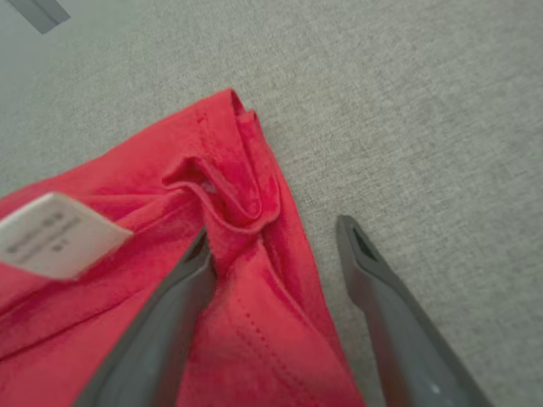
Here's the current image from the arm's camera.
sensor-to-hem at (241, 186) distance - 102 mm
estimated depth of the spot at (368, 24) - 128 mm
lens-to-spot at (310, 248) distance - 98 mm
